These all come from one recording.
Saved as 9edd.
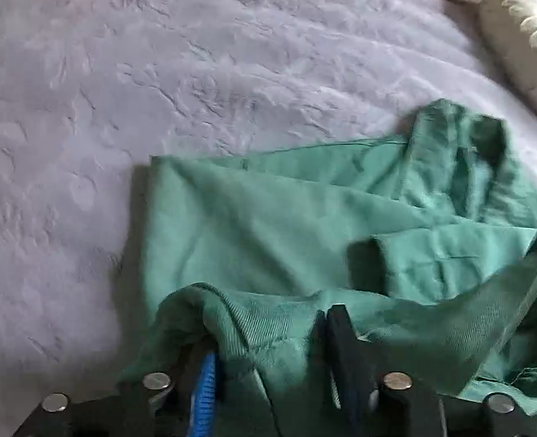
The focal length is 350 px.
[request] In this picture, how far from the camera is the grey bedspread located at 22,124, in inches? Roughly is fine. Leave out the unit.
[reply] 9
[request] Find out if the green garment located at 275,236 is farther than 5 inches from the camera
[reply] yes
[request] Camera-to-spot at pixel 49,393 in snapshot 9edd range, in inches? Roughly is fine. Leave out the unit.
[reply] 7
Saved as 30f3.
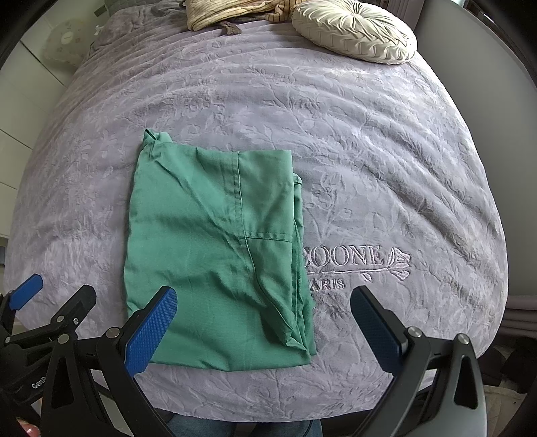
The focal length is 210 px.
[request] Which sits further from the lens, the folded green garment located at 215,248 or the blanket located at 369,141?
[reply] blanket
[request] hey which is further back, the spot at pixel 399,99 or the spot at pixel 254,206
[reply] spot at pixel 399,99
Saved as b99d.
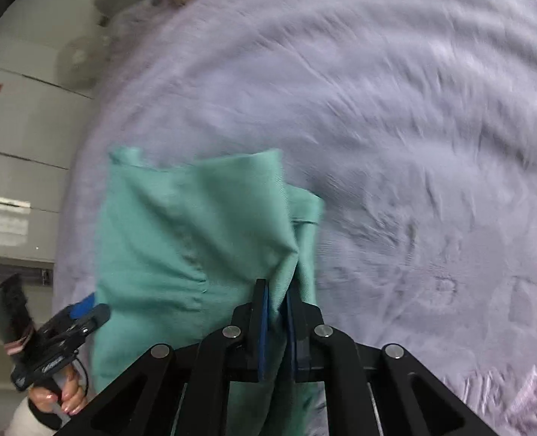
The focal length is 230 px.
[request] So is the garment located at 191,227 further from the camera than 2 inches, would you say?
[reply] yes
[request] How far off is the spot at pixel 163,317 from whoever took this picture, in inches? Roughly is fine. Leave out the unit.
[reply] 6
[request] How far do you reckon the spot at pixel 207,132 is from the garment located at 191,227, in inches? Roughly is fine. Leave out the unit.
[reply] 4
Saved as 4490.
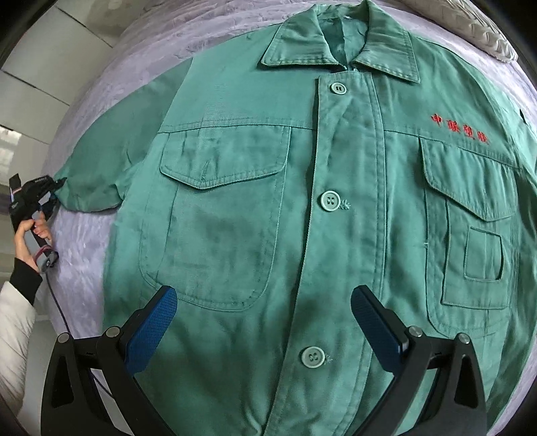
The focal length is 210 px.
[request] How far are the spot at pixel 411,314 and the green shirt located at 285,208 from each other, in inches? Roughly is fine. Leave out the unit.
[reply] 5
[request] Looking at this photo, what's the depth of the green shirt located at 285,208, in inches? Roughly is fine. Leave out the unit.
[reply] 6
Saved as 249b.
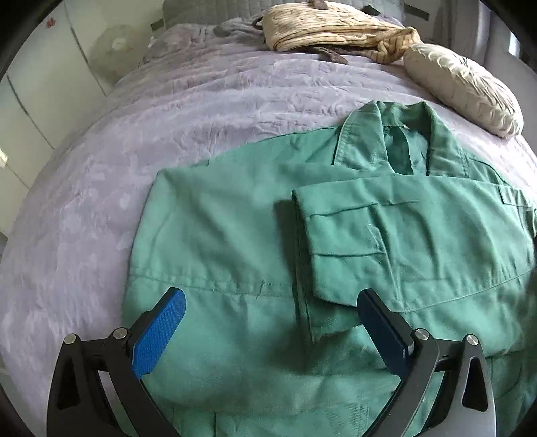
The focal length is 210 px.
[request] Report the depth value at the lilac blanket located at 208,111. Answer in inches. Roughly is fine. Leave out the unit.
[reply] 11
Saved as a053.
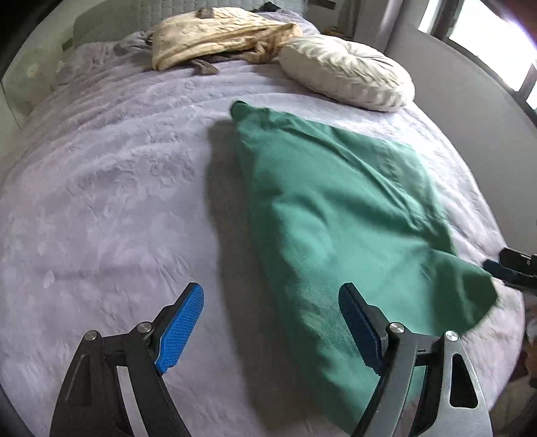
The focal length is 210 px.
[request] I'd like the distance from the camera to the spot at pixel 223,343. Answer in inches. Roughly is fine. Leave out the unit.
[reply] 6
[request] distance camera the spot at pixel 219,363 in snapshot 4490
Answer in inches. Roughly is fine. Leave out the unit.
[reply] 5
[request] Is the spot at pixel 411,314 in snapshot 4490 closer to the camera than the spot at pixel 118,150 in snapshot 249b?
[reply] yes
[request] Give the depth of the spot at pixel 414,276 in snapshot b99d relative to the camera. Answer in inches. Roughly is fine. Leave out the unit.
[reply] 4
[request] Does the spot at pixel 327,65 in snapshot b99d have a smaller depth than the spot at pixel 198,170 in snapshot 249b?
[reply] yes
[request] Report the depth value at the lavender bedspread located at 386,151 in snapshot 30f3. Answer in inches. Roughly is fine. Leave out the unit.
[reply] 12
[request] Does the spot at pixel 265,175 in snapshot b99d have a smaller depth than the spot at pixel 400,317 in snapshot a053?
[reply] yes
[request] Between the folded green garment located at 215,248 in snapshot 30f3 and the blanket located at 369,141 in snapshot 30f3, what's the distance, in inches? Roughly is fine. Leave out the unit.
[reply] 12
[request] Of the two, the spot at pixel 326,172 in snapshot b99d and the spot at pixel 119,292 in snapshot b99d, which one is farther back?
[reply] spot at pixel 119,292 in snapshot b99d
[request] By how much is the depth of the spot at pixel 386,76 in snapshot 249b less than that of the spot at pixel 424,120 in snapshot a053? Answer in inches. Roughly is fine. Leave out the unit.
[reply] 5
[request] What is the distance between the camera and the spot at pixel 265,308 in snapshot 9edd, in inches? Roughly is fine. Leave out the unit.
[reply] 4
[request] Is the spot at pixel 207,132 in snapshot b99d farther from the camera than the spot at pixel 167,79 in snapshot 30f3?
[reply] no
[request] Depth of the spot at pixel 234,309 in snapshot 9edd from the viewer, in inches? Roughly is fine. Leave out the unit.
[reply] 4
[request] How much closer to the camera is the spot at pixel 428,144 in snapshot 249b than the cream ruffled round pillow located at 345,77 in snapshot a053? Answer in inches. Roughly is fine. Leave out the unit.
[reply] 7
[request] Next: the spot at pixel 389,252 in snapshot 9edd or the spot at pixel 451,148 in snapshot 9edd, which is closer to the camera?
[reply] spot at pixel 389,252 in snapshot 9edd
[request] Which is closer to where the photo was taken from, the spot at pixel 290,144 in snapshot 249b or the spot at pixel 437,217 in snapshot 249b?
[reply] spot at pixel 437,217 in snapshot 249b
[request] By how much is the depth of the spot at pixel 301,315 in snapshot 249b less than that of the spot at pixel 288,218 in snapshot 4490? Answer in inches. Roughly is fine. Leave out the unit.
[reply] 1
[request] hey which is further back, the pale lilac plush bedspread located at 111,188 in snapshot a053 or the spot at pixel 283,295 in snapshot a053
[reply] pale lilac plush bedspread located at 111,188 in snapshot a053
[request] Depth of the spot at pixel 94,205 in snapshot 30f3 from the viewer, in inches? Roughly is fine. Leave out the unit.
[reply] 13
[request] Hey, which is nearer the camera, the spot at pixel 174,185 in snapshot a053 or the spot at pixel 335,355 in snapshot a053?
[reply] spot at pixel 335,355 in snapshot a053
